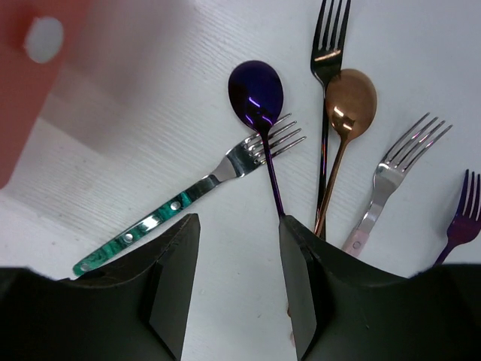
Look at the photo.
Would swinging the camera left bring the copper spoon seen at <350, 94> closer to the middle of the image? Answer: No
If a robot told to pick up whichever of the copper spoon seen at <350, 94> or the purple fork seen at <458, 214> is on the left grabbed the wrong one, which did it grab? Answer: The purple fork
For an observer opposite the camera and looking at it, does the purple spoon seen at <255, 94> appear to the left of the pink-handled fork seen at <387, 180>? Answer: No
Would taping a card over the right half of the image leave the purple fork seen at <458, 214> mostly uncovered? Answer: No
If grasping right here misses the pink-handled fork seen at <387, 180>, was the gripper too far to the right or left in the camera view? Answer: Left
